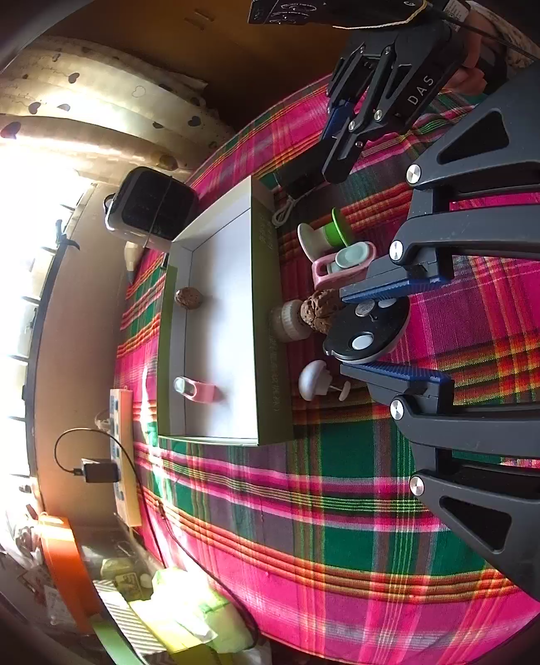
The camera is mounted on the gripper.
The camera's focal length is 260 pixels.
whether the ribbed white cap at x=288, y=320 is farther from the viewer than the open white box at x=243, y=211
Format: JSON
{"value": false}
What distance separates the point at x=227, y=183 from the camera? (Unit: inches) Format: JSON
{"value_in": 12.6}
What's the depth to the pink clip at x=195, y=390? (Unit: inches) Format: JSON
{"value_in": 8.4}
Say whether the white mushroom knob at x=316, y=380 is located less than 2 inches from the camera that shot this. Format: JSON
{"value": false}
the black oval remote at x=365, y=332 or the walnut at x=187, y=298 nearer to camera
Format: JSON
{"value": "black oval remote"}
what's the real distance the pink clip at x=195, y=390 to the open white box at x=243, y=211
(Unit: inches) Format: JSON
{"value_in": 7.8}
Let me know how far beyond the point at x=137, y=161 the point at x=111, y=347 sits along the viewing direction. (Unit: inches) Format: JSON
{"value_in": 3.9}
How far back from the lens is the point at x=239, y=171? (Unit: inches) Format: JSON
{"value_in": 12.2}
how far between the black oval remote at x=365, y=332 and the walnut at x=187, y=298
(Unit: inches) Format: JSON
{"value_in": 8.0}
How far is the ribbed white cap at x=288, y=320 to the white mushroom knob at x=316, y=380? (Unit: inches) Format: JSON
{"value_in": 1.6}
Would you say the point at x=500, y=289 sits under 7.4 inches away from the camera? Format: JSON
{"value": true}
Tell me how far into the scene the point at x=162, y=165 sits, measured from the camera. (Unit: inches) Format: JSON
{"value_in": 17.4}
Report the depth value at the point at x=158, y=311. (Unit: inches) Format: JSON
{"value_in": 13.9}
